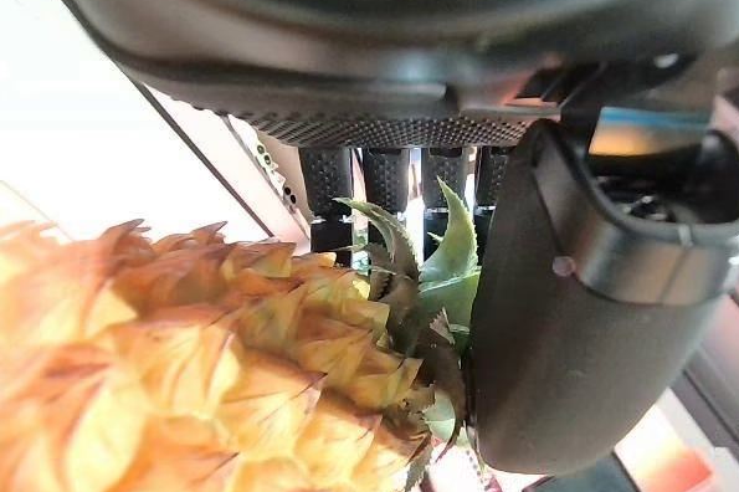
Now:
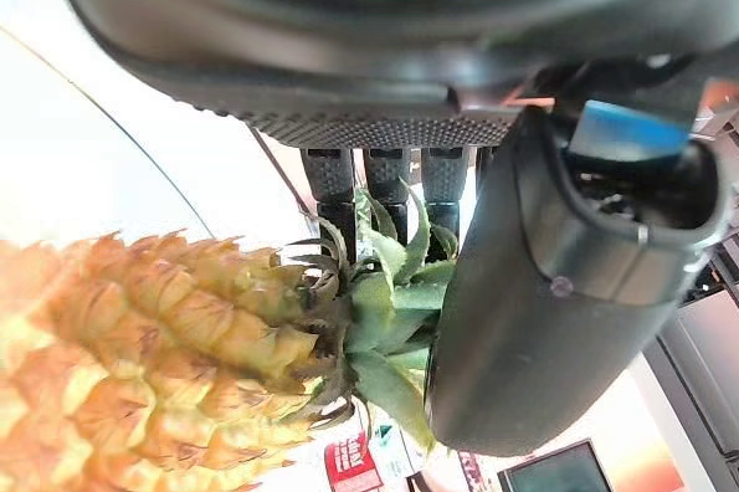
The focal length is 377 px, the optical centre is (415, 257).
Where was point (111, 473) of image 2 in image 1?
out of view
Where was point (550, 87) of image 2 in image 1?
on the gripper
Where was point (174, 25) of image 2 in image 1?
on the gripper
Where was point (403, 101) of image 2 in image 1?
on the gripper
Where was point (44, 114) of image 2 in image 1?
out of view
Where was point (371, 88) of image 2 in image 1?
on the gripper
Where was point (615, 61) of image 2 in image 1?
on the gripper
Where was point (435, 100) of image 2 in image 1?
on the gripper
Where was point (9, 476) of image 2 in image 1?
out of view
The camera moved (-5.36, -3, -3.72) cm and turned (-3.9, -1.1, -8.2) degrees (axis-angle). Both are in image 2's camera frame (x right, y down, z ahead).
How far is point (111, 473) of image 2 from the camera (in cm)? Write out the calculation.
Same point in image 1: out of view, so can't triangulate
Depth by eye ≈ 9.9 cm
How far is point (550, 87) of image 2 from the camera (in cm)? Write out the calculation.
Same point in image 1: it moves with the camera, so can't triangulate
Depth by eye ≈ 5.5 cm
